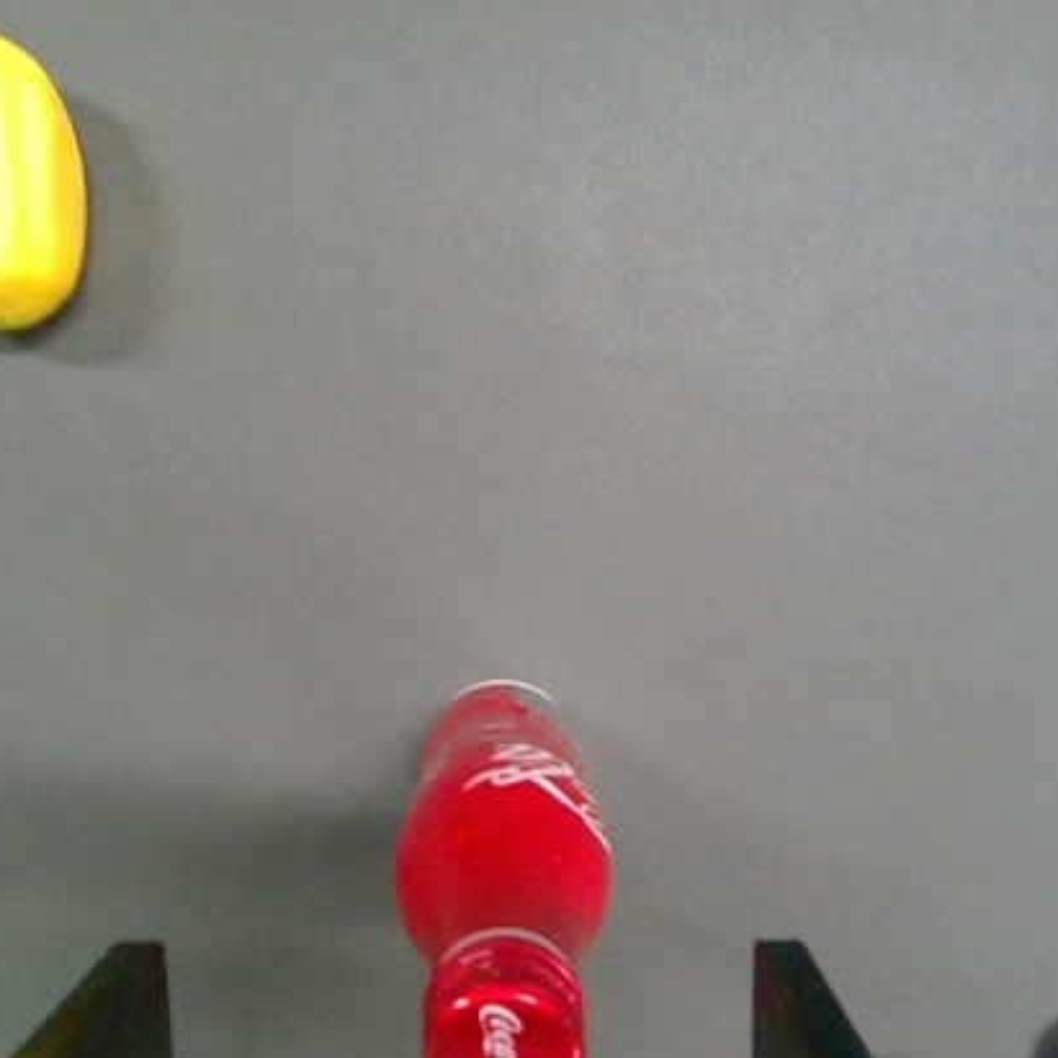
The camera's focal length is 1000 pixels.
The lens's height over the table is 33.0 cm.
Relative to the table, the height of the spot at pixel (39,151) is 3.3 cm.
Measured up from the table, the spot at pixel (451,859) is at 13.3 cm.
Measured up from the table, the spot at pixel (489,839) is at 13.0 cm.
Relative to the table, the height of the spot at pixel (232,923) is 0.0 cm.
